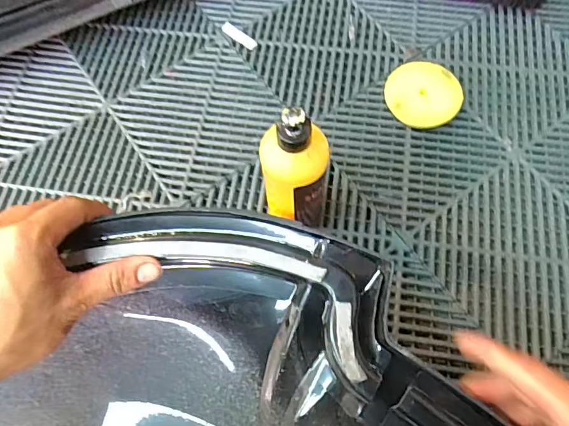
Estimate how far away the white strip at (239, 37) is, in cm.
64.5
